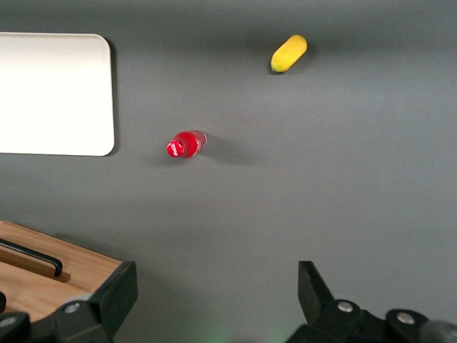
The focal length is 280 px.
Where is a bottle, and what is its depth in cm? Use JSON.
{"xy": [186, 144], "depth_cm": 47.5}
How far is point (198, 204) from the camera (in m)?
0.659
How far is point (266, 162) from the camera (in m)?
0.636
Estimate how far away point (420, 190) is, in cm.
63.3
